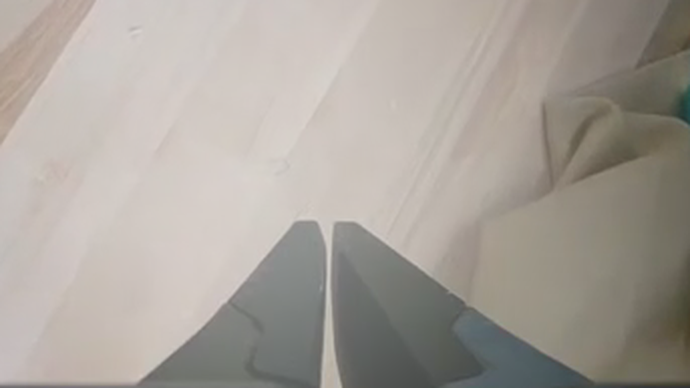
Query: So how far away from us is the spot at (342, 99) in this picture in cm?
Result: Approximately 25.0 cm
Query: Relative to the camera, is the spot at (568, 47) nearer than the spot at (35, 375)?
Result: No
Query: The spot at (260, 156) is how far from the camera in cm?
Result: Approximately 23.8 cm
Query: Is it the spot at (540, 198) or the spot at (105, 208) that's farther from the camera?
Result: The spot at (540, 198)
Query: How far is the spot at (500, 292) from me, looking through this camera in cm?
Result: Approximately 27.0 cm
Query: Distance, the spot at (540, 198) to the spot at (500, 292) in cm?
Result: Approximately 6.0 cm
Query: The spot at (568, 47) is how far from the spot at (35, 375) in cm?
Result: Approximately 25.7 cm
